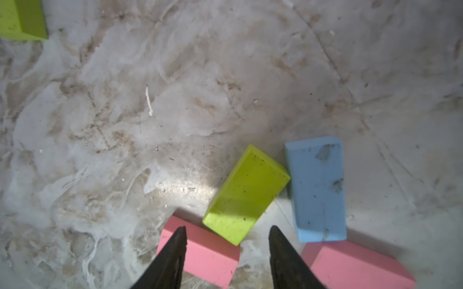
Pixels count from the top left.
Q: Compute the distance between the fingertips and the light blue brick at column 316, row 190.
A. 27 mm
B. 58 mm
A: B
Q: From the wrist cam's point of view, where is the lime green brick at column 247, row 193 relative to the gripper's aim, horizontally and vertically, in millimetres?
A: right: 11 mm, up: 14 mm
Q: How far is the lime green brick at column 247, row 193 in front of your fingers, counting only the direction they point?
A. 17 mm
B. 32 mm
A: A
